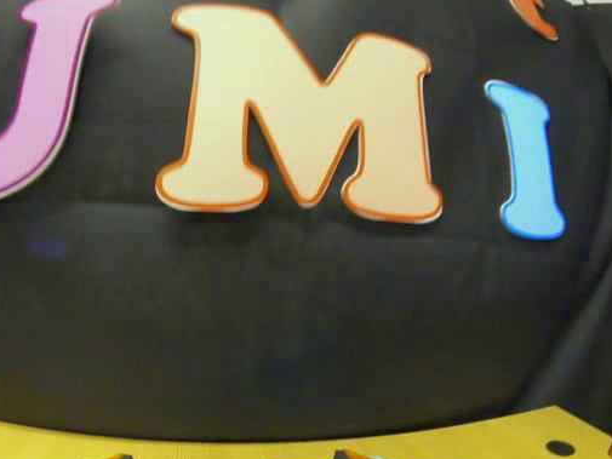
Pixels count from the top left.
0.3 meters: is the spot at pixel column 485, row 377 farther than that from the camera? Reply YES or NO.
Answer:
YES.
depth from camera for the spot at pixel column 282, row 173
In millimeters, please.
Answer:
~400 millimeters.
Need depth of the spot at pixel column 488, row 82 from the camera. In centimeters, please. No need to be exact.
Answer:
~52 centimeters.
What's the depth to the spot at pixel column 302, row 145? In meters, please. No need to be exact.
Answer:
~0.41 meters.
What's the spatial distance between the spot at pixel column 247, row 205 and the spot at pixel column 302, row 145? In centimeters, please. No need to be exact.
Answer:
~10 centimeters.
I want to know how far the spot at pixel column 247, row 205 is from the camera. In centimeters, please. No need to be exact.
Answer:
~38 centimeters.
